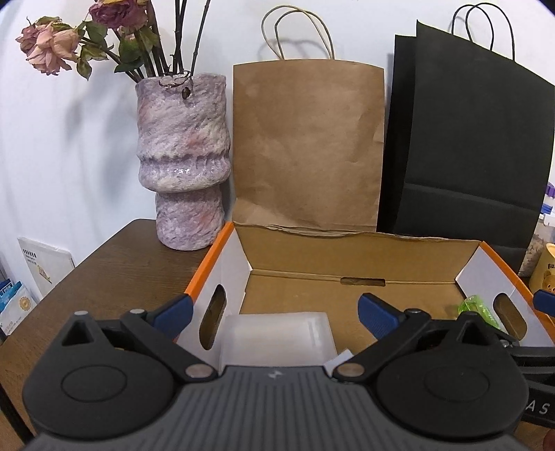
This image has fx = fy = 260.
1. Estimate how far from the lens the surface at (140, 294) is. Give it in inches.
The surface at (140, 294) sits about 10.7 inches away.
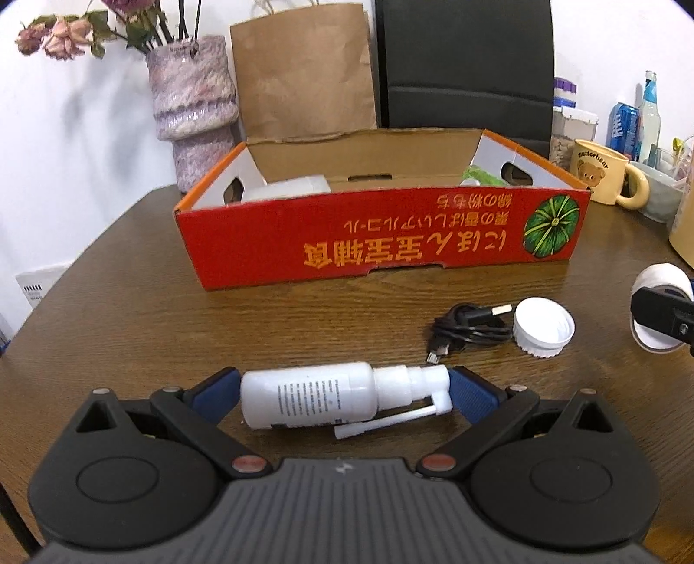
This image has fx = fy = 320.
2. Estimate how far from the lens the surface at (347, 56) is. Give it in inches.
The surface at (347, 56) sits about 14.7 inches away.
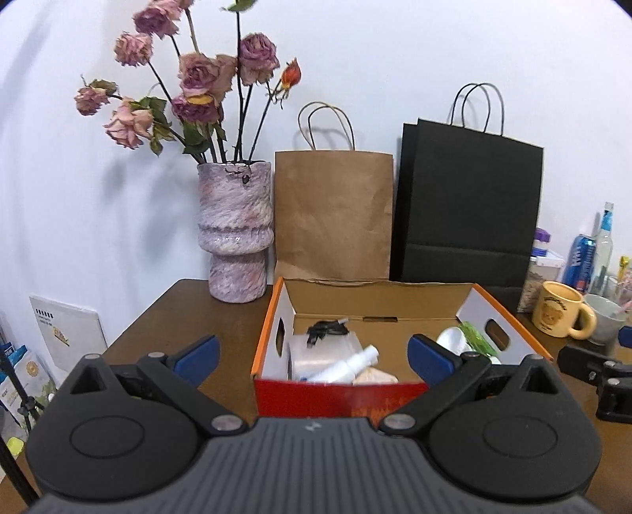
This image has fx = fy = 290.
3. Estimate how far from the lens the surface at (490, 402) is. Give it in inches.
The surface at (490, 402) sits about 2.4 inches away.
